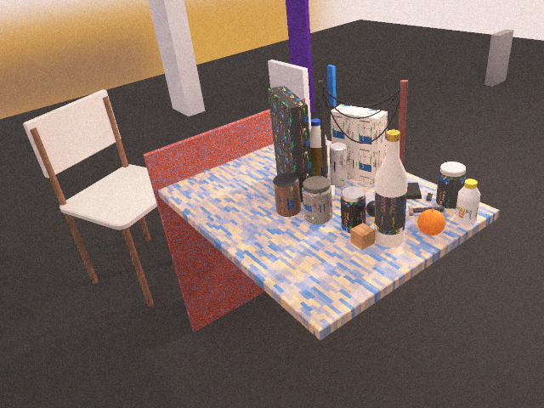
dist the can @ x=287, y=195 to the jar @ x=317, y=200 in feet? 0.3 feet
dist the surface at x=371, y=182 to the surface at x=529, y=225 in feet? 4.3 feet
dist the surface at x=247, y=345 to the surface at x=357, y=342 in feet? 1.4 feet
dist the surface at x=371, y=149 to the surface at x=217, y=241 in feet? 1.8 feet
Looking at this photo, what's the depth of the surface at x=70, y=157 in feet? 6.6 feet
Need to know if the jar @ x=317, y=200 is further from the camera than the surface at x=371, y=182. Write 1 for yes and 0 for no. 0
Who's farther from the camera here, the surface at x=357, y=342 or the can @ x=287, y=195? the surface at x=357, y=342
